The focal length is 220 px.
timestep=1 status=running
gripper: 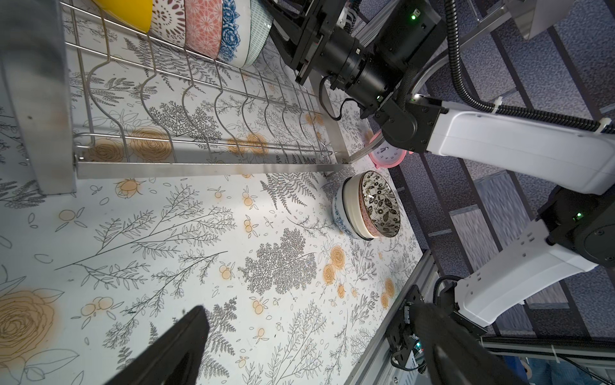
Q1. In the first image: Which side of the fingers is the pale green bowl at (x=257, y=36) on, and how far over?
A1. 2.6 inches to the left.

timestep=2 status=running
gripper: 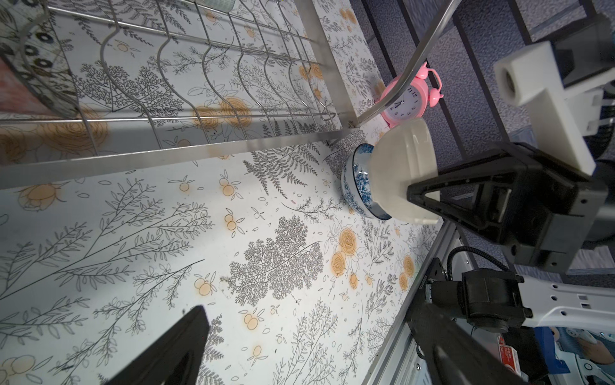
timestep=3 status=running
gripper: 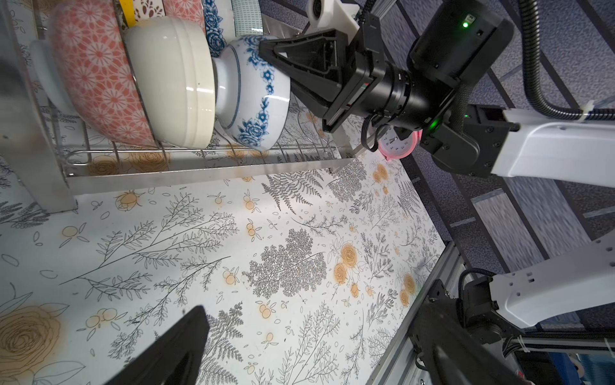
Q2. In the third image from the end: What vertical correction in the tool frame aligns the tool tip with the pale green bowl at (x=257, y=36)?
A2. 5.1 inches up.

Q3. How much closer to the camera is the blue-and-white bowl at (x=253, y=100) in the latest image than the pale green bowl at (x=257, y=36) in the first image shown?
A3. 3.1 inches.

